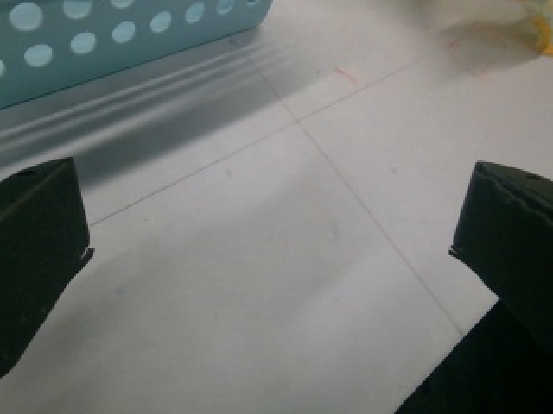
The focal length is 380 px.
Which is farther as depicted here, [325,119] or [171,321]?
[325,119]

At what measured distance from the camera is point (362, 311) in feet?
0.457

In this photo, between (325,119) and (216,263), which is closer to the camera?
(216,263)

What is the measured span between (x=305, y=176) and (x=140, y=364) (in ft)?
0.302

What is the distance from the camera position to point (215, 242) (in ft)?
0.434

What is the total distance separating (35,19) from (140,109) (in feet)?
0.156

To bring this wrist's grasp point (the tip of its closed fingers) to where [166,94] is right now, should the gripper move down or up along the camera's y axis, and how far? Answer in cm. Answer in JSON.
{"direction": "up", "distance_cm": 4.2}

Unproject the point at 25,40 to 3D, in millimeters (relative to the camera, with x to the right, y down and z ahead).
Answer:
(-75, -50, 105)

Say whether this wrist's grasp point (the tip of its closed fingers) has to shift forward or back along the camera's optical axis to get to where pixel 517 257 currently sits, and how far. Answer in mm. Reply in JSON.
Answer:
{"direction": "back", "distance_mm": 33}

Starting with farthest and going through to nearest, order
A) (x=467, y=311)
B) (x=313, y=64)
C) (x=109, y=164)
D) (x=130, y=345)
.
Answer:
(x=313, y=64) > (x=467, y=311) > (x=109, y=164) > (x=130, y=345)

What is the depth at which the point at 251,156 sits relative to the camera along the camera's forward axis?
15.1 cm

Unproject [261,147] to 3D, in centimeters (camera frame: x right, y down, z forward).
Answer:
(-0.6, -2.5, 15.5)

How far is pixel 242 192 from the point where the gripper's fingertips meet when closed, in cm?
3.7

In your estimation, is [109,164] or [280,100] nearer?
[109,164]

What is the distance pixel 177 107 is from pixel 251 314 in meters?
0.086

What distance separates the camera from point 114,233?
0.122m

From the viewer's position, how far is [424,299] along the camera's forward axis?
150mm

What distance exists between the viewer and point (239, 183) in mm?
145

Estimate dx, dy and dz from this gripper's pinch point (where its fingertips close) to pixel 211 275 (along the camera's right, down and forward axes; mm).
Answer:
(-18, 28, 19)

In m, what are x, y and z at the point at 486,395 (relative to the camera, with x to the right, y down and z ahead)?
(0.074, 0.067, 0.138)

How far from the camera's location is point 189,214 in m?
0.133

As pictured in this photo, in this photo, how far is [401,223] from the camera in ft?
0.528

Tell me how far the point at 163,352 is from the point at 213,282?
0.089 feet

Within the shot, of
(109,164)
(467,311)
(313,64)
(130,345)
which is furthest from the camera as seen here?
(313,64)

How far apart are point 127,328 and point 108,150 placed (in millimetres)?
64

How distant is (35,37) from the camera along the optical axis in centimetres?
10.7
